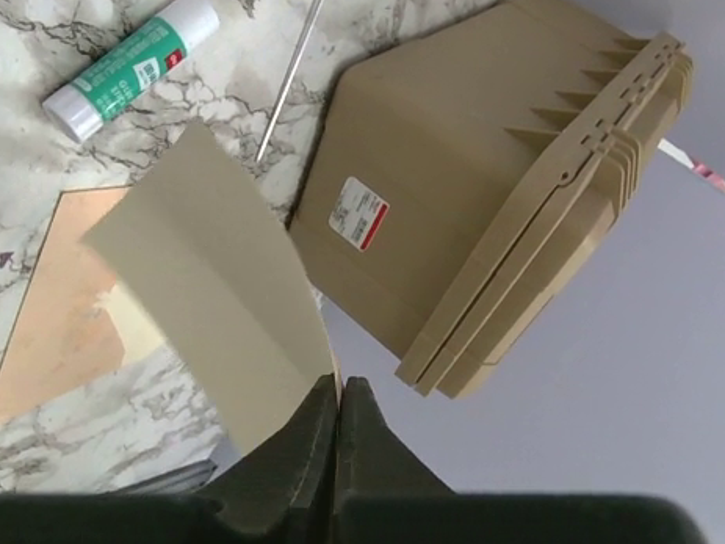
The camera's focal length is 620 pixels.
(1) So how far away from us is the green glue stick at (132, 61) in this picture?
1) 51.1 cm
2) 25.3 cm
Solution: 2
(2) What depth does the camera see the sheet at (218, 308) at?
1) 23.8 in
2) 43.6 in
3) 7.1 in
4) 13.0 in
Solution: 3
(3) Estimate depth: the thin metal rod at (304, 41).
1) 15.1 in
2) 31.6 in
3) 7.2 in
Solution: 1
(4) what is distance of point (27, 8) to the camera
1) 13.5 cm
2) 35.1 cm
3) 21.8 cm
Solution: 3
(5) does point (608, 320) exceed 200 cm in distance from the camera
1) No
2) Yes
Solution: 1
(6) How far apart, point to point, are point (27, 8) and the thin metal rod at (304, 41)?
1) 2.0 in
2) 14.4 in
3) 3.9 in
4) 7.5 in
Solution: 4
